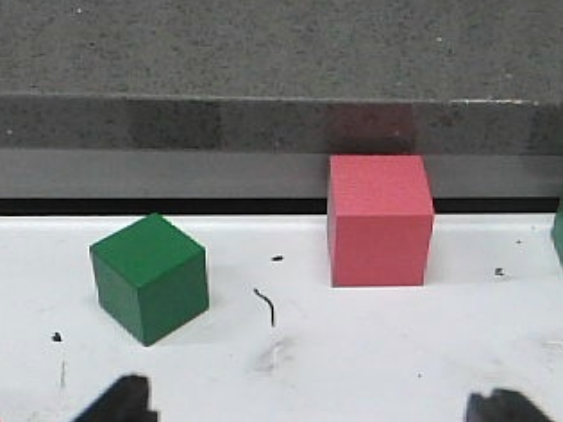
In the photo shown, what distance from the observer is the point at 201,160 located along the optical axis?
57.8 centimetres

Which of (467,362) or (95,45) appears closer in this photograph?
(467,362)

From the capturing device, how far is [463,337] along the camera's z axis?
1.702ft

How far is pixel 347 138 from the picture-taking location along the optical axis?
1.851 feet

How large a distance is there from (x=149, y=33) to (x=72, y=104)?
88 millimetres

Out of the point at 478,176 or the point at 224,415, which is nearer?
the point at 224,415

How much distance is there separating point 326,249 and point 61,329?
17.3 centimetres

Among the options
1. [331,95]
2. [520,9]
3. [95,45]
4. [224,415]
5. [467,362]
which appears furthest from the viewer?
[520,9]

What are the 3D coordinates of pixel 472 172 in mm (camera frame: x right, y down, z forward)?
(129, -26, 587)

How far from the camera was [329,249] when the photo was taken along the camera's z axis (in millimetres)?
562

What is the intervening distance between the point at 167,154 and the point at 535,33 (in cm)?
27.2

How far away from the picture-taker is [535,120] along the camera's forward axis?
555mm

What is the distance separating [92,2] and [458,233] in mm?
303

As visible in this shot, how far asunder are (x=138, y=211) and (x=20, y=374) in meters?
0.152

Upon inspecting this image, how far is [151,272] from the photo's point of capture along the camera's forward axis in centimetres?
48.9

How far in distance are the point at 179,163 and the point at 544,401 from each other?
0.893ft

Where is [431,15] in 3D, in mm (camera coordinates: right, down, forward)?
(109, -141, 635)

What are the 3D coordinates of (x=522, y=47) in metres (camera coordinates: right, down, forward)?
(0.166, -0.113, 0.602)

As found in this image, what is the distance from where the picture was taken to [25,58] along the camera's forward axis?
1.879 ft

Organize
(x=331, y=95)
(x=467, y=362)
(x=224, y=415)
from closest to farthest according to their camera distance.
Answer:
(x=224, y=415), (x=467, y=362), (x=331, y=95)

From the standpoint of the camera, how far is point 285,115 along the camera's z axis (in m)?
0.552

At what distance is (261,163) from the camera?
0.579 metres
